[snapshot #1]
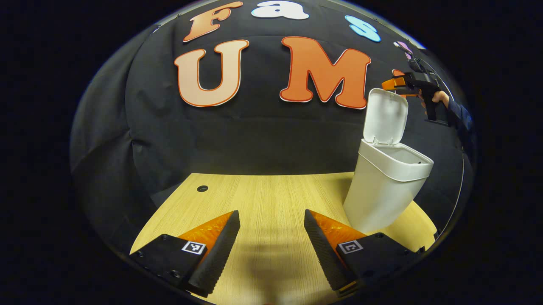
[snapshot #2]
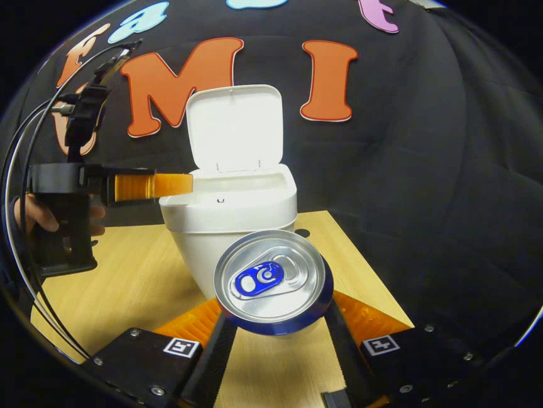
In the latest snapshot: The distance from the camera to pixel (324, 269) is 10 cm.
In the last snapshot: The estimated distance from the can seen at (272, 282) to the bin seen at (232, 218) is 14 cm.
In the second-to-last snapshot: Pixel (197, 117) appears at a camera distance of 46 cm.
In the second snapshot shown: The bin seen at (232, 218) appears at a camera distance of 22 cm.
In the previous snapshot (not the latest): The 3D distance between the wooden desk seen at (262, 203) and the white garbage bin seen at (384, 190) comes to 38 cm.
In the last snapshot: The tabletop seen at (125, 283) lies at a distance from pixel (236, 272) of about 46 cm.
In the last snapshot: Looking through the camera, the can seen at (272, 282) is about 9 cm away.
